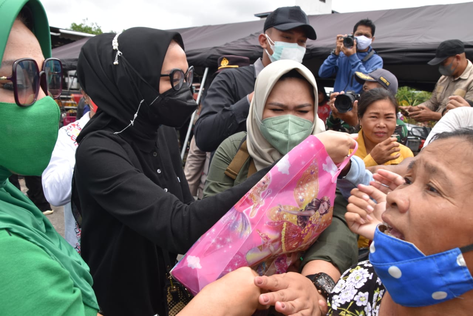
distance from the black face mask at <172, 107> to the black cap at <289, 20> is roughly 0.9 meters
The actual length of the pink gift bag is close to 0.5 meters.
Measured from the camera, the green face mask at <285, 131> is 1.3 meters away.
